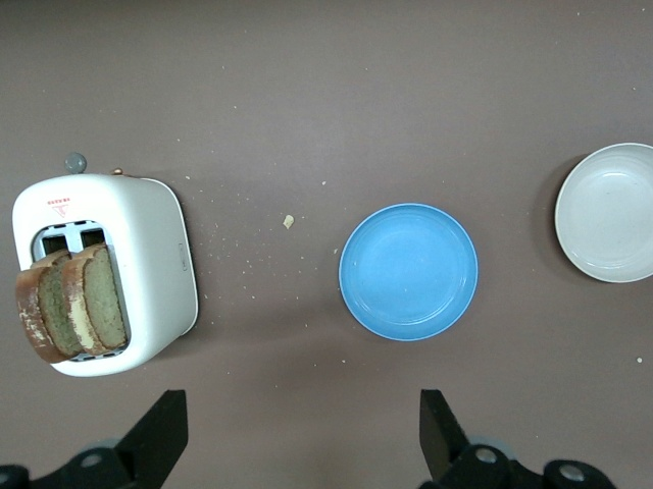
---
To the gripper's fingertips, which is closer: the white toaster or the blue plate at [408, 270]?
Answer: The white toaster.
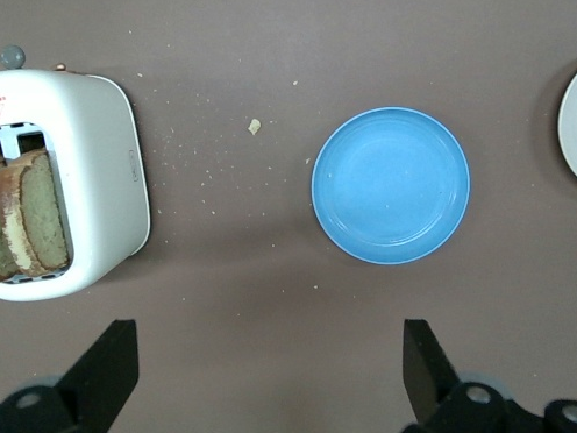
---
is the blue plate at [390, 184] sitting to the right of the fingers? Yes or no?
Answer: Yes.
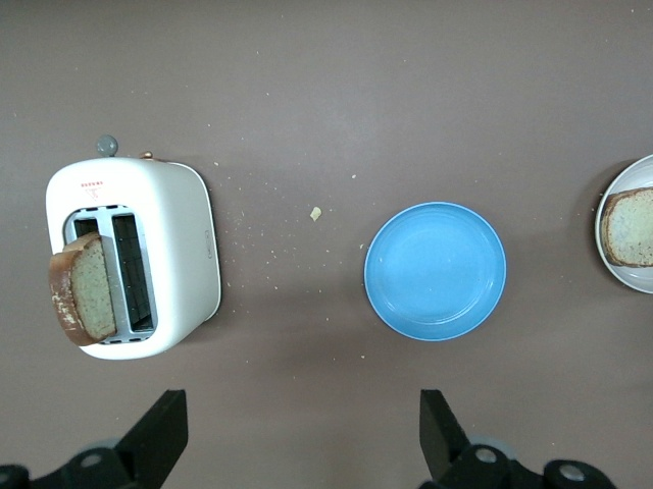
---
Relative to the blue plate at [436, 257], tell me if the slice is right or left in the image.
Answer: Left.
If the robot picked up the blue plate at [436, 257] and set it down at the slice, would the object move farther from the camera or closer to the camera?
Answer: Closer.
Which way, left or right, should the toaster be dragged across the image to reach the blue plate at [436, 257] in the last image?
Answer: Right.
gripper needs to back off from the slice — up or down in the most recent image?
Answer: Down.
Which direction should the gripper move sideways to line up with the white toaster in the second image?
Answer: Left.
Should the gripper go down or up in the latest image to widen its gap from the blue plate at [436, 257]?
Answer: Down.
